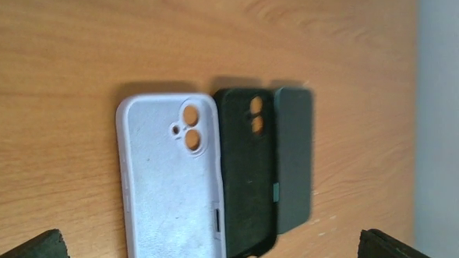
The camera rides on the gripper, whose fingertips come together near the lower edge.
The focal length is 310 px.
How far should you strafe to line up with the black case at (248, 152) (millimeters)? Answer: 33 millimeters right or so.
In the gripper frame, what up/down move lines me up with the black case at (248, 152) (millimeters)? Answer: Move 51 millimeters down.
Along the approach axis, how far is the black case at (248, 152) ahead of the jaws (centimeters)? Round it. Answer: About 16 centimeters.
